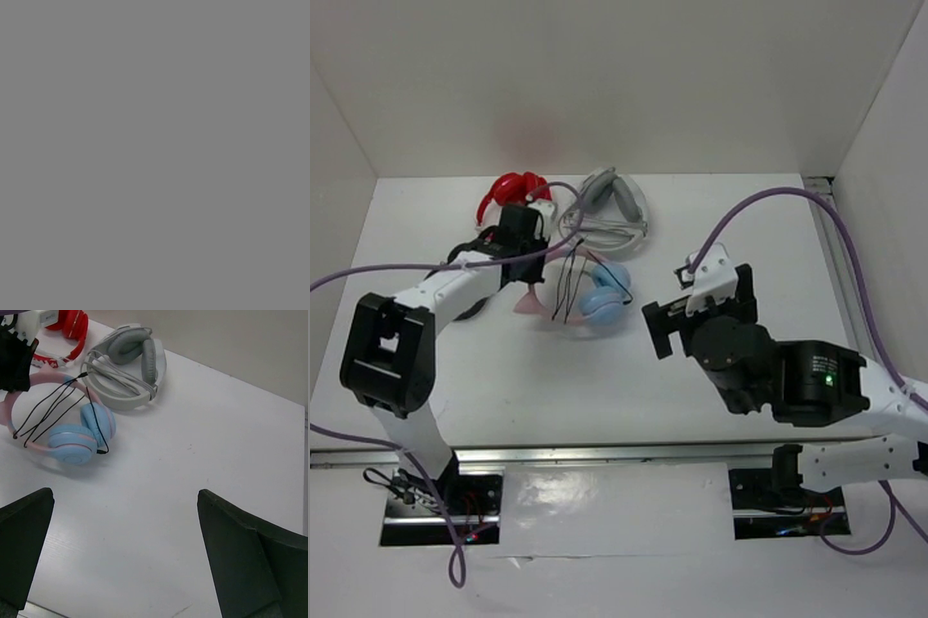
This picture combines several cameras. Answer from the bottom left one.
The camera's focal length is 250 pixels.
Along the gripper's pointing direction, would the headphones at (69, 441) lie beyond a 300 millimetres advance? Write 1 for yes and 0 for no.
0
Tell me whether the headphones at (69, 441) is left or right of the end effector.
left
